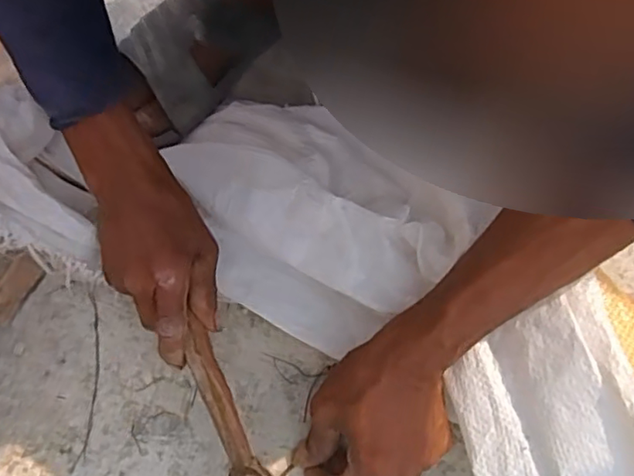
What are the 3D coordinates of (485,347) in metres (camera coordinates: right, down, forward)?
(0.117, 0.077, 0.415)

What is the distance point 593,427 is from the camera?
364mm

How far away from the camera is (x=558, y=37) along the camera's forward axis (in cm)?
29.5

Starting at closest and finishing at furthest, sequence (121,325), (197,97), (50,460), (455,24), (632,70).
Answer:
(632,70), (455,24), (50,460), (121,325), (197,97)

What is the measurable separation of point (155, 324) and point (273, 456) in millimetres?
135

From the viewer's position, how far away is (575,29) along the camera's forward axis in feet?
0.95

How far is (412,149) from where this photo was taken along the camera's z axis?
34.6 cm

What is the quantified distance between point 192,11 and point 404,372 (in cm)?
37.5

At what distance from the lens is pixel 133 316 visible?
48.4 cm

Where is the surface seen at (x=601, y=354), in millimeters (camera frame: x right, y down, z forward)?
(174, 72, 366)

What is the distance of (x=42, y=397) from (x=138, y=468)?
9.6 cm

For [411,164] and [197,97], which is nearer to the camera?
[411,164]

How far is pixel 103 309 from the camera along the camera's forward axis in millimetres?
486

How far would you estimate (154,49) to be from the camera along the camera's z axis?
1.806 ft

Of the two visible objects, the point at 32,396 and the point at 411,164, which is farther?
the point at 32,396

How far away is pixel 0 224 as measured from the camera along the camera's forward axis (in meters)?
0.43

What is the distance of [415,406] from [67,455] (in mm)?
263

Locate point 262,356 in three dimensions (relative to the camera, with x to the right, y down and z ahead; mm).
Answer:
(-44, 96, 477)

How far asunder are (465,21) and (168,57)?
0.32m

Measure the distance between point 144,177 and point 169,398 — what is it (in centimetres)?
17.6

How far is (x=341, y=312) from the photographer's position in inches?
18.31

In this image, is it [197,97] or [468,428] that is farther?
[197,97]

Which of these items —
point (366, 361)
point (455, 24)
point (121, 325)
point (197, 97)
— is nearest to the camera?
point (455, 24)
